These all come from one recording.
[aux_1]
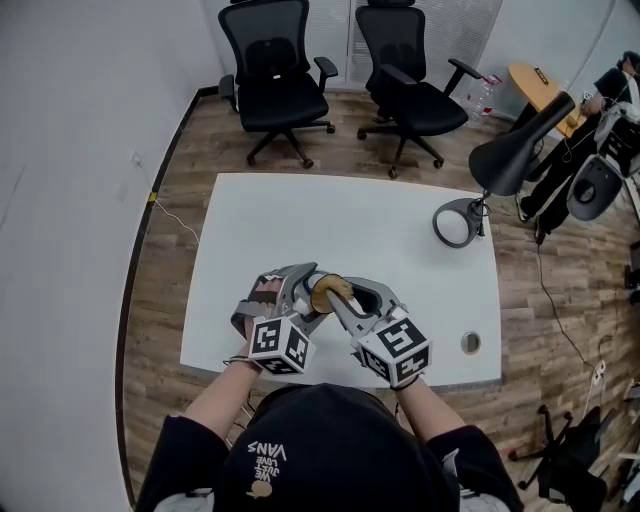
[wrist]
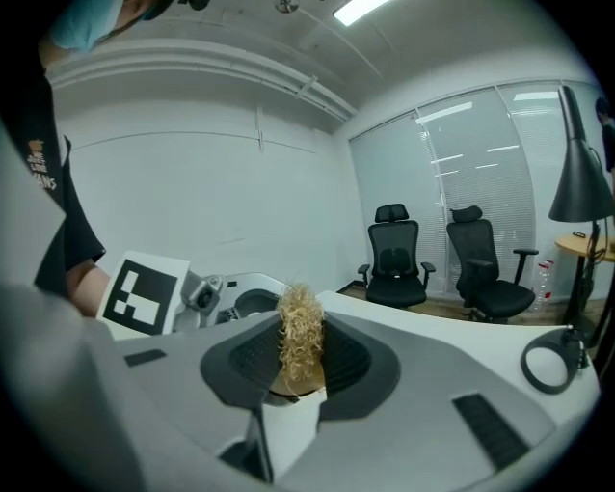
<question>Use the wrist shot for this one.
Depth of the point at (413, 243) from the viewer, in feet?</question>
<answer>About 4.1 feet</answer>
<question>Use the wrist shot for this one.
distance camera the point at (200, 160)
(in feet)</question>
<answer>About 3.5 feet</answer>
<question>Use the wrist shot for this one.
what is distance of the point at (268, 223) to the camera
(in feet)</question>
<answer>About 4.8 feet</answer>
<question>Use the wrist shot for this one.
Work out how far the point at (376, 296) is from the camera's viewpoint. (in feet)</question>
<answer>About 3.7 feet</answer>
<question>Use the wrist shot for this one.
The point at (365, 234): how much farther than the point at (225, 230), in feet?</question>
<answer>About 2.9 feet</answer>
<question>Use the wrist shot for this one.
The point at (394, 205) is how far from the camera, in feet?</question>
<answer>About 4.4 feet</answer>
